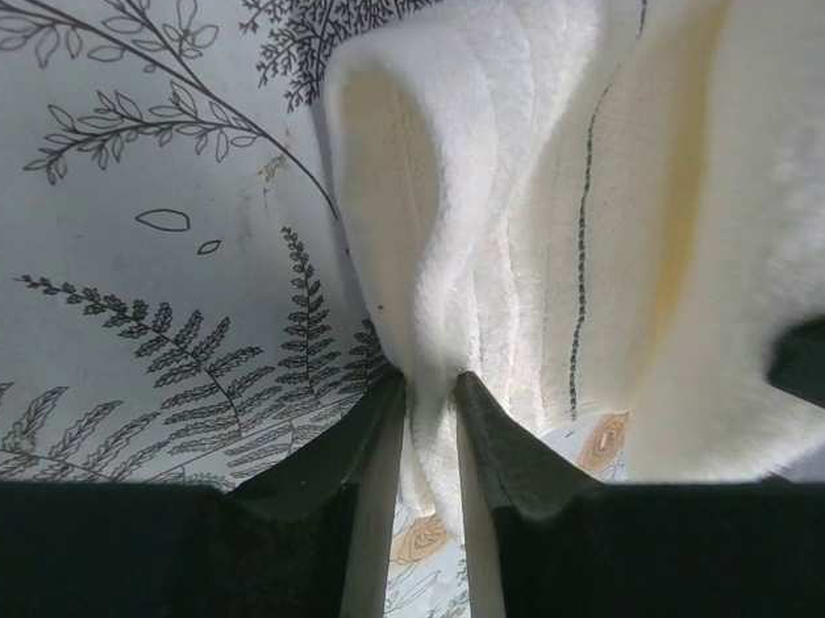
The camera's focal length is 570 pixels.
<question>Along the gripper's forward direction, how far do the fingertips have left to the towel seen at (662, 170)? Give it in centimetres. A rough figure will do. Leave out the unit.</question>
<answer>5</answer>
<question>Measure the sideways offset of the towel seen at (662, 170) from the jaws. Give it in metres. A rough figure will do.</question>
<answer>right by 0.06</answer>
